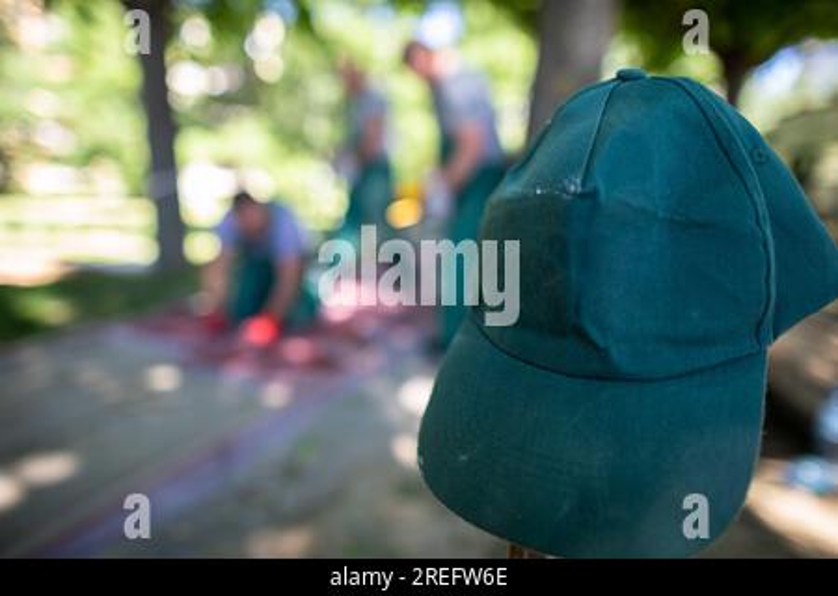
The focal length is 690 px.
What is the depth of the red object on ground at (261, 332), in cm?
460.9
